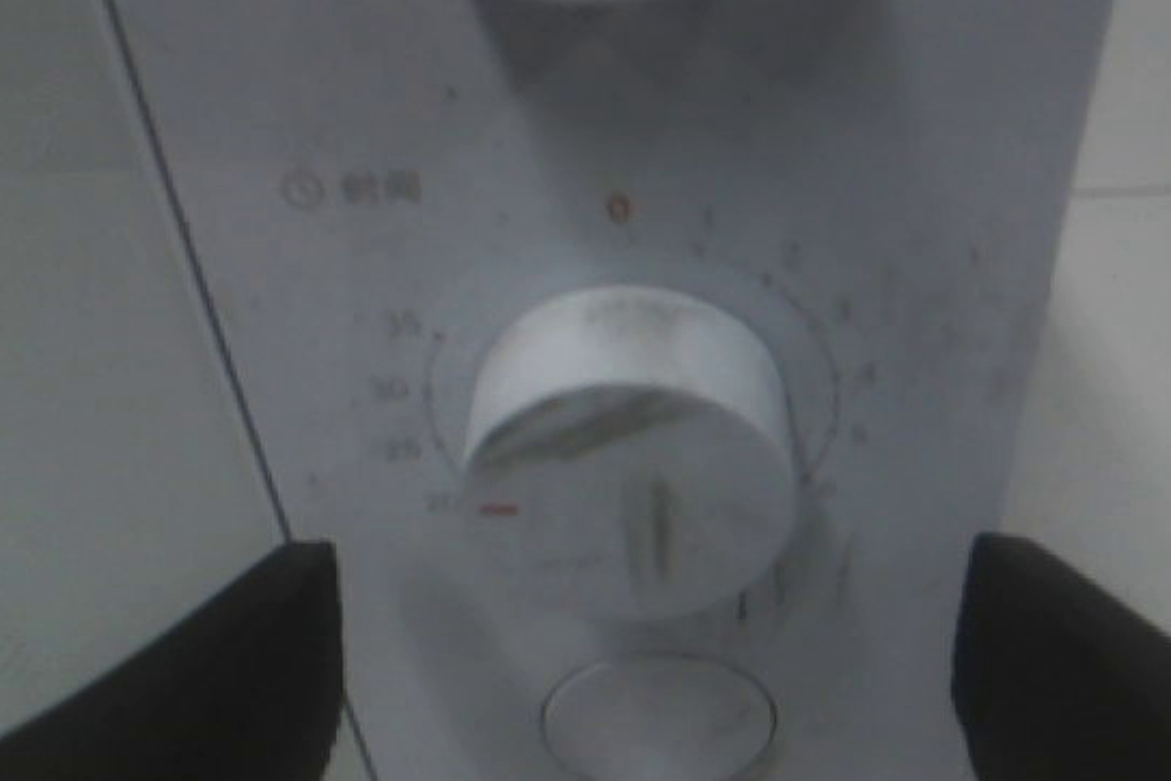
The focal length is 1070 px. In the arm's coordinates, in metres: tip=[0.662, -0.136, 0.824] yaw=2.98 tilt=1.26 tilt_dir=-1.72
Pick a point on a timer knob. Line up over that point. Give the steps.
Timer knob: at (624, 454)
Where the gripper would land: (648, 616)
Gap right in the image ≈ -0.002 m
Gap up in the image ≈ 0.005 m
Image right, in the arm's axes = (cos(yaw), sin(yaw)) = (cos(2.98), sin(2.98)) = (-0.987, 0.161)
Image up, in the arm's axes = (-sin(yaw), cos(yaw)) = (-0.161, -0.987)
Move = gap right × image right + gap up × image up = -0.002 × (-0.987, 0.161) + 0.005 × (-0.161, -0.987) = (0.001, -0.005) m
Goal = tip + move = (0.662, -0.136) + (0.001, -0.005) = (0.663, -0.141) m
Distance to move = √(0.001² + (-0.005)²) = 0.005 m
Lined up already (within 0.02 m)? 0.005 < 0.02, so yes
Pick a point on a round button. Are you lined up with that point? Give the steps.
Round button: at (660, 721)
Where the gripper would land: (648, 616)
Gap right in the image ≈ 0.001 m
Gap up in the image ≈ 0.017 m (measured in the arm's xy plane; from this camera angle, the point appears below the landing spot)
Image right, in the arm's axes = (cos(yaw), sin(yaw)) = (cos(2.98), sin(2.98)) = (-0.987, 0.161)
Image up, in the arm's axes = (-sin(yaw), cos(yaw)) = (-0.161, -0.987)
Move = gap right × image right + gap up × image up = 0.001 × (-0.987, 0.161) + 0.017 × (-0.161, -0.987) = (-0.004, -0.017) m
Goal = tip + move = (0.662, -0.136) + (-0.004, -0.017) = (0.658, -0.153) m
Distance to move = √((-0.004)² + (-0.017)²) = 0.017 m
Lined up (within 0.02 m)? 0.017 < 0.02, so yes
